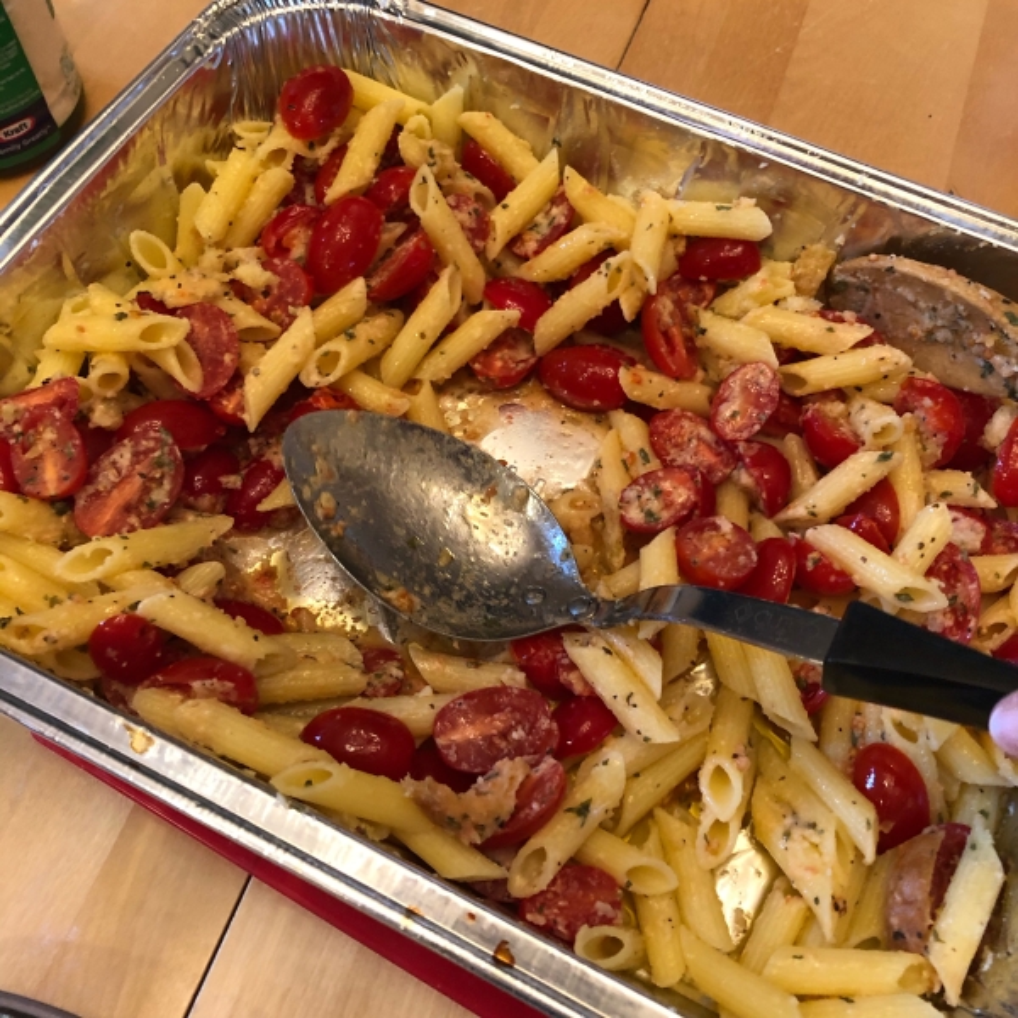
Question: How long would the whole cherry tomato seen at column 209, row 682 be if I held it up to a ruler? In inches, please. A rough figure will do.
Answer: 1 inch

